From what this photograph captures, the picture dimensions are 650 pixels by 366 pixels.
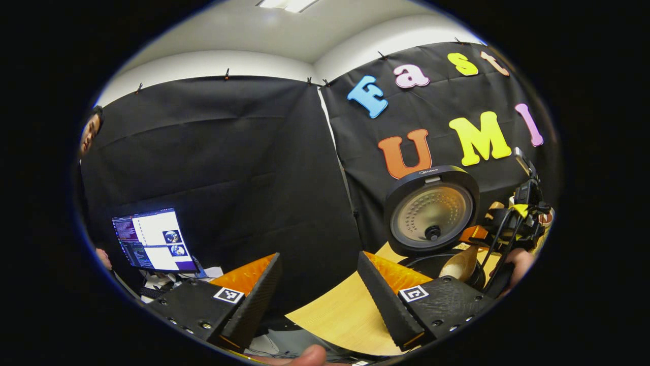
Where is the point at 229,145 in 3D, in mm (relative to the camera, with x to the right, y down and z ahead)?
(-459, -216, 684)

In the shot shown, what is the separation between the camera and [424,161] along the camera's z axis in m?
0.744

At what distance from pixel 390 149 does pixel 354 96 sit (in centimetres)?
50.4

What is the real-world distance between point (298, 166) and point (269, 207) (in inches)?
12.47

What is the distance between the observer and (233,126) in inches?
27.07

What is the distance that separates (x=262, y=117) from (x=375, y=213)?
97.2 centimetres

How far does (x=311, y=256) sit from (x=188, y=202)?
2.469ft

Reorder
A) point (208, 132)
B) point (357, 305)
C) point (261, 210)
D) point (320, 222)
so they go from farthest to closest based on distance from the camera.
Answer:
point (320, 222), point (261, 210), point (208, 132), point (357, 305)

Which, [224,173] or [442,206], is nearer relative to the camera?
[442,206]

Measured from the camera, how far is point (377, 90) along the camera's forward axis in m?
0.855

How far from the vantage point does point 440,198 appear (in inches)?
10.07

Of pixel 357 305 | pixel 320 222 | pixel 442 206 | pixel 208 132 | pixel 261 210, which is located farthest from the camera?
pixel 320 222

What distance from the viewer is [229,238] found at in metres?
0.668

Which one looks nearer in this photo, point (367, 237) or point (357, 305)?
point (357, 305)

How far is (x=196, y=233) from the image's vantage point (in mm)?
565

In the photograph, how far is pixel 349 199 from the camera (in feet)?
3.763

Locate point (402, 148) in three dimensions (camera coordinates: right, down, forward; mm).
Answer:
(455, -234, 825)

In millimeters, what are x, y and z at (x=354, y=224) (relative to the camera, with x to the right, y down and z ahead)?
(236, 337, 1141)

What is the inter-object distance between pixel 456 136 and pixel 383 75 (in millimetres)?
659

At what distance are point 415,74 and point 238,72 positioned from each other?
4.939ft

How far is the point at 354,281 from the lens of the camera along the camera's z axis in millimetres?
468

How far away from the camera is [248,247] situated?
71.9 cm

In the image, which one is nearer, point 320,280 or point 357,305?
point 357,305
